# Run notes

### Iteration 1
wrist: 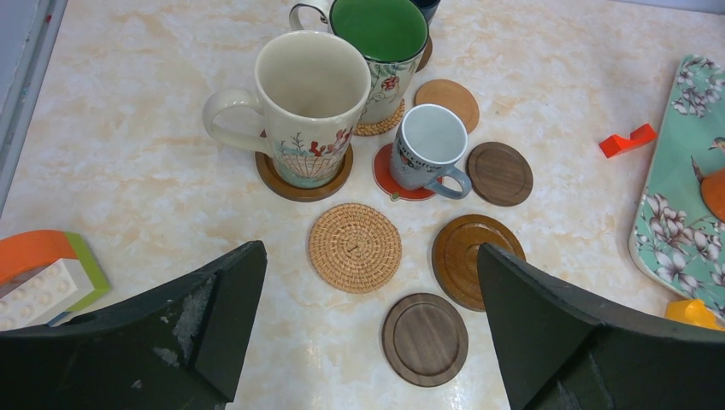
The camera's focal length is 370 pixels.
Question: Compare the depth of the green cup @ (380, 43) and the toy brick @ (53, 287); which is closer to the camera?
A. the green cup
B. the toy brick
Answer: B.


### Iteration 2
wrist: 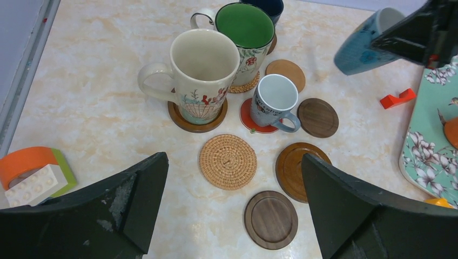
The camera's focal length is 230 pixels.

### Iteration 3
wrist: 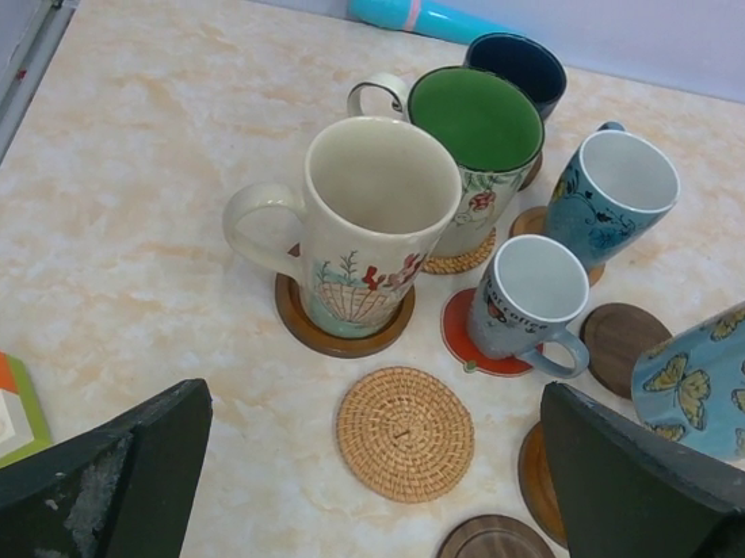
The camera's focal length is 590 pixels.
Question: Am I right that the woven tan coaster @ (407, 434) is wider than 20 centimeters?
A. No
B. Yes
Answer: A.

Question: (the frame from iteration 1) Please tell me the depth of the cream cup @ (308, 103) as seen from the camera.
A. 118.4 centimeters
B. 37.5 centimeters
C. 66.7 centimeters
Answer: B.

